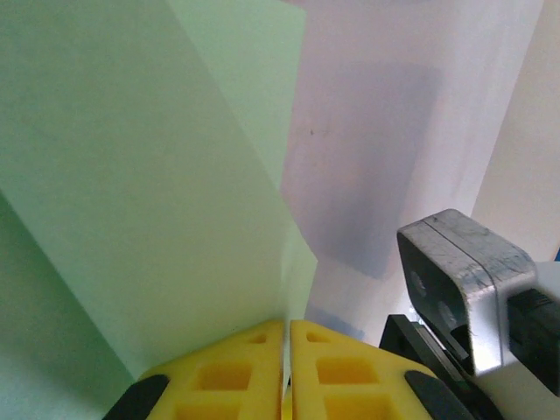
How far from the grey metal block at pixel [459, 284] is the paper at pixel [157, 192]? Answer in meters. 0.086 m
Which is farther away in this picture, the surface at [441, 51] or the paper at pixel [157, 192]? the surface at [441, 51]
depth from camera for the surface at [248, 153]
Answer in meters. 0.087 m
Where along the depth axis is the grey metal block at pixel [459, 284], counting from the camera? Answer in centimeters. 9.9 cm
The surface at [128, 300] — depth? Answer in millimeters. 72 mm
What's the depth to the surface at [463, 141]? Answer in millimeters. 312 mm
